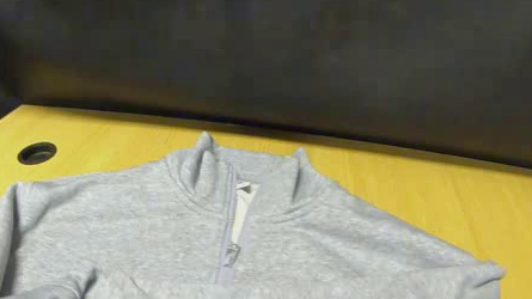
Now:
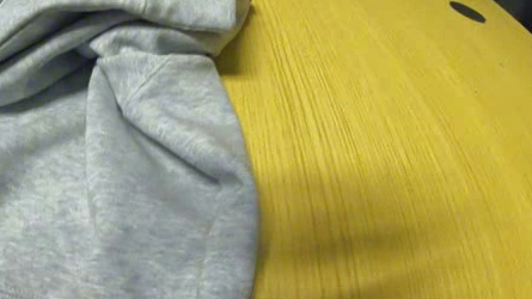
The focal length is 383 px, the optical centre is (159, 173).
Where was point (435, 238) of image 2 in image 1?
out of view
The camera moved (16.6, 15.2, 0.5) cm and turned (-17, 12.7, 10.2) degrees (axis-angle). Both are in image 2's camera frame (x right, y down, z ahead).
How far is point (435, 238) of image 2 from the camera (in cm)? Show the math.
Same point in image 1: out of view, so can't triangulate
Depth by eye ≈ 16.7 cm
